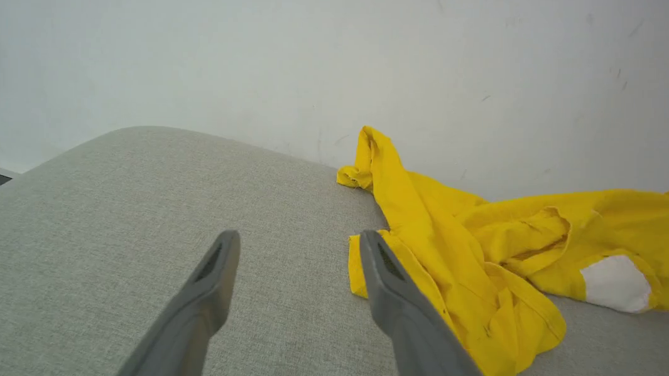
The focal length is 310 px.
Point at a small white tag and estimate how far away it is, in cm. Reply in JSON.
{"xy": [617, 285], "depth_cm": 26.7}
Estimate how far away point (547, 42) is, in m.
0.418
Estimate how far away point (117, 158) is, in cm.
35.1
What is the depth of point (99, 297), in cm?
19.7
